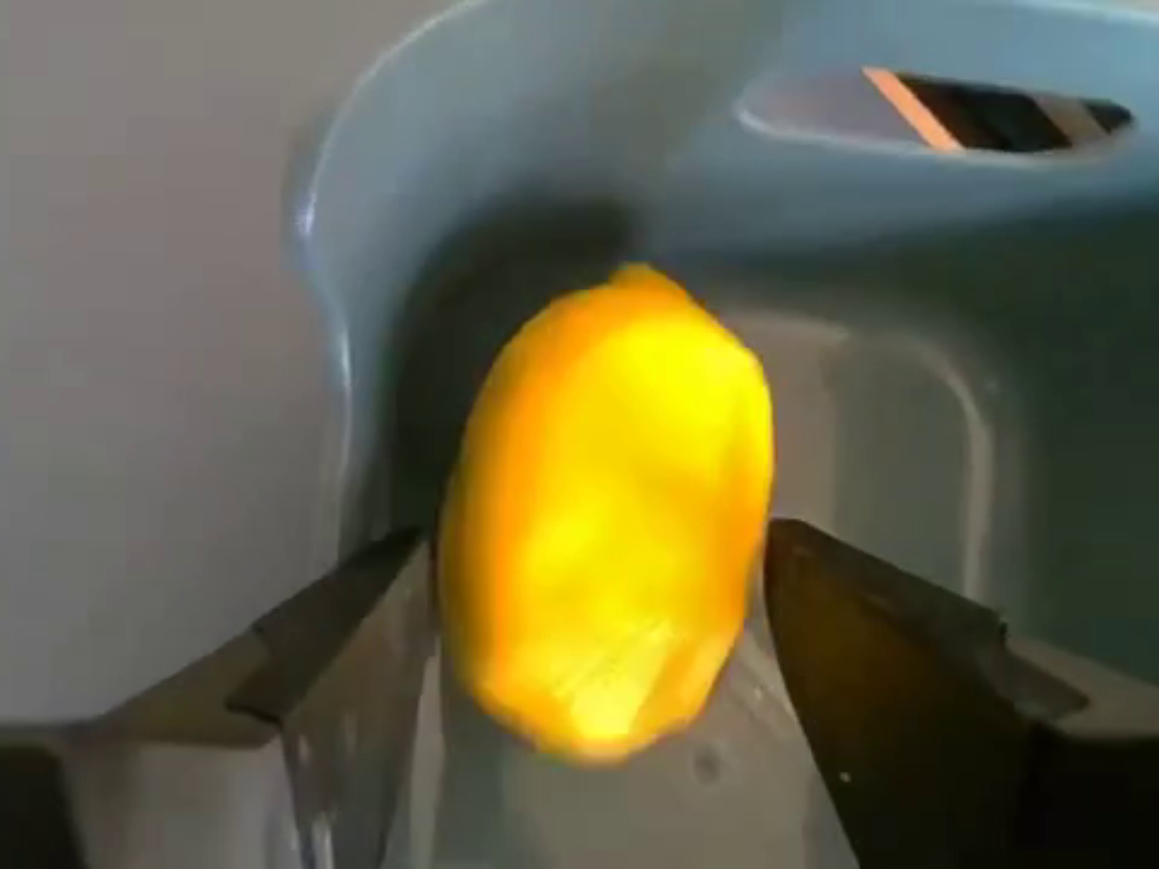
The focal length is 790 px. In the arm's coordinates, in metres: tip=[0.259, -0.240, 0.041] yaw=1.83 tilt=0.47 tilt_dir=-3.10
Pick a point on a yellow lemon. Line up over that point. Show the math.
Yellow lemon: pixel (609, 505)
Spot straight below the gripper: (577, 572)
Gap right in the picture ≈ 0.005 m
Gap up in the picture ≈ 0.009 m
Picture right, in the arm's axes = (cos(yaw), sin(yaw)) = (cos(1.83), sin(1.83)) = (-0.256, 0.967)
Picture up, in the arm's axes = (-sin(yaw), cos(yaw)) = (-0.967, -0.256)
Move = gap right × picture right + gap up × picture up = 0.005 × (-0.256, 0.967) + 0.009 × (-0.967, -0.256) = (-0.010, 0.003) m
Target = tip + move = (0.259, -0.240) + (-0.010, 0.003) = (0.249, -0.237) m
Distance to move = √((-0.010)² + 0.003²) = 0.010 m
Lined up already (within 0.02 m)? 0.010 < 0.02, so yes
